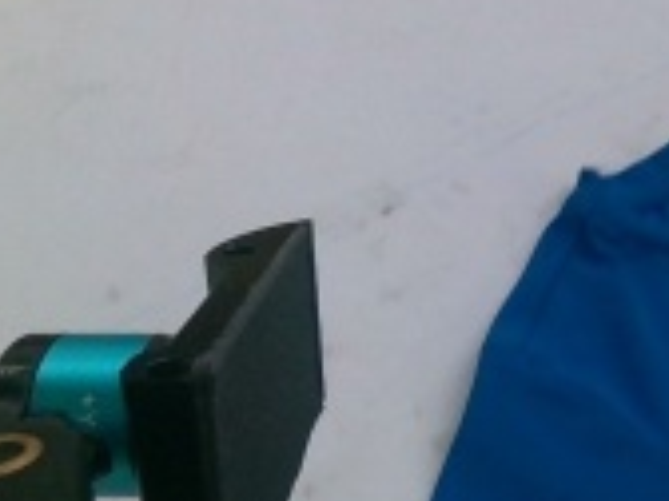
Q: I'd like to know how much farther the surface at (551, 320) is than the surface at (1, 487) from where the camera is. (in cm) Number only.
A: 20.0
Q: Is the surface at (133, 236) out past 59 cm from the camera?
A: No.
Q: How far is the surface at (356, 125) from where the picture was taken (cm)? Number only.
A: 34.7
